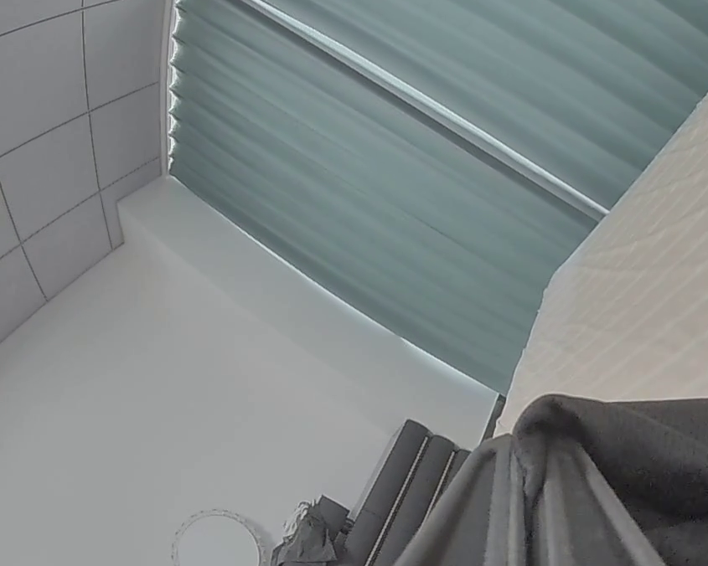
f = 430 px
Question: Which is at less depth: the spot at pixel column 226, row 441 or the spot at pixel column 533, row 229?
A. the spot at pixel column 533, row 229
B. the spot at pixel column 226, row 441
Answer: A.

Question: Looking at this photo, is the spot at pixel column 571, row 290 or the spot at pixel column 475, row 192 farther from where the picture was taken?
A. the spot at pixel column 571, row 290
B. the spot at pixel column 475, row 192
Answer: B.

Question: Has the spot at pixel column 410, row 239 got more than 3.4m of space between it and the camera?
A. Yes
B. No
Answer: B.

Question: distance the spot at pixel column 475, row 192 and the spot at pixel column 393, row 198
A. 4.94m
B. 0.48m
C. 2.26m
D. 1.04m
Answer: B.

Question: Could you estimate how much farther the spot at pixel column 393, row 198 is from the camera than the spot at pixel column 560, row 212?
A. 0.51m
B. 0.84m
Answer: A.

Question: Any idea how far the spot at pixel column 533, row 229 is from the spot at pixel column 226, row 441?
A. 2.14m
B. 5.02m
C. 3.28m
D. 7.69m
Answer: A.

Question: Distance, the spot at pixel column 410, row 239 to the spot at pixel column 560, row 212?
A. 0.22m
B. 0.44m
C. 0.87m
D. 1.72m
Answer: C.

